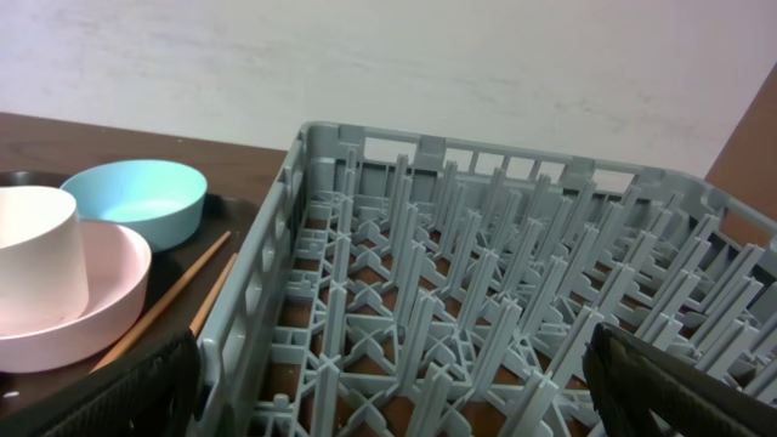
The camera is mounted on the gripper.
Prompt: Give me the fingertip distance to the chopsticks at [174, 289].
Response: 28.7 cm.

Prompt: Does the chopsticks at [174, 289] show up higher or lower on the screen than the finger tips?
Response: Higher.

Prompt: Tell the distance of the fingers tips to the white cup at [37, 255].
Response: 23.8 cm.

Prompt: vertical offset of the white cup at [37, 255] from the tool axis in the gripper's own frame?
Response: Down by 4.2 cm.

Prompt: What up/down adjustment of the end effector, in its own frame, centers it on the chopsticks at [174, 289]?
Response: Down by 11.7 cm.

